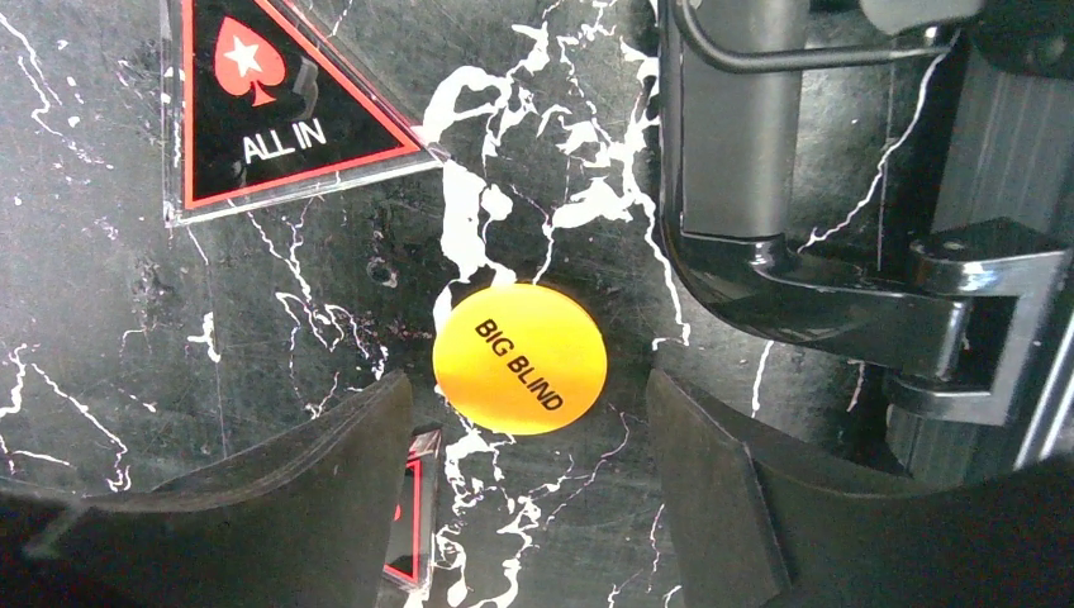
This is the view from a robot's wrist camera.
### Give me the depth of the table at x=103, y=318. Reply in plain English.
Estimated at 15.3 cm.

### is the orange BIG BLIND disc thinner than 9 cm across
Yes

### How far is the table to the orange BIG BLIND disc at x=521, y=359? Reply in plain English.
The distance is about 11.8 cm.

